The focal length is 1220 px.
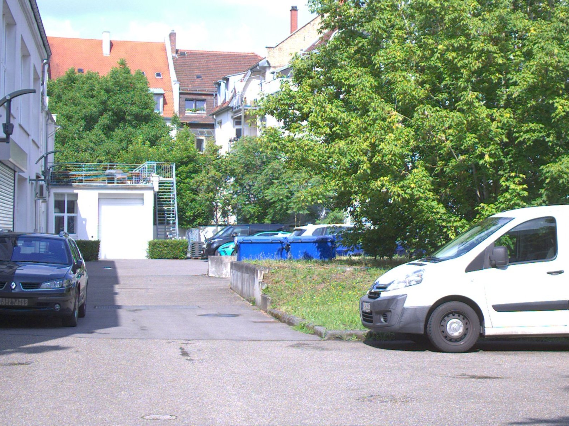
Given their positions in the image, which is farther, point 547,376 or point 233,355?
point 233,355

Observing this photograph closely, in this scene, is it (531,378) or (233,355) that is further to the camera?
(233,355)

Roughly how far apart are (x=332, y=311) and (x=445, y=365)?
719 cm

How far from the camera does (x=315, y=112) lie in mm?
27167

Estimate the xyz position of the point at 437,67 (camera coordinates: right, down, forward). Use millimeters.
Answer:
(3022, -2853, 24005)

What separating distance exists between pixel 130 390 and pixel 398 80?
14.8 m

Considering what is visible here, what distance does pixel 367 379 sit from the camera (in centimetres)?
1192

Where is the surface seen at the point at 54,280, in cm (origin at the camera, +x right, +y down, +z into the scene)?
(-348, 102, 1848)

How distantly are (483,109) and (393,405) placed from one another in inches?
547

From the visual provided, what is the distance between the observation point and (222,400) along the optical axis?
10307 mm

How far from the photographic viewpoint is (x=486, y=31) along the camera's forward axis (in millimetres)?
22674

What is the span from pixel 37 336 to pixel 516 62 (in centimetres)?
1129

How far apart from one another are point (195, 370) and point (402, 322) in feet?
12.7

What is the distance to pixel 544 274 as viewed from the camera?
1579cm

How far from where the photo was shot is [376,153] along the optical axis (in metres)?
23.8

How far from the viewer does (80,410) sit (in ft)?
31.7

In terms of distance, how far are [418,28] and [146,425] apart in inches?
870

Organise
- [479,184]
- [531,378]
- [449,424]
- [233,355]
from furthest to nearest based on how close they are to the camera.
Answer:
[479,184] → [233,355] → [531,378] → [449,424]

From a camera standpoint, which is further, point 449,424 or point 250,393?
point 250,393

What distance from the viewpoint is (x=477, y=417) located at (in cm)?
909

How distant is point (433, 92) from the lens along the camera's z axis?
26709mm

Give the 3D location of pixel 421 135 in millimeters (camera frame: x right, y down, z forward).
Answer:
(2892, -1628, 25653)

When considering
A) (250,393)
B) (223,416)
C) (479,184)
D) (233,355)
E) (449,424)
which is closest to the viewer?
(449,424)
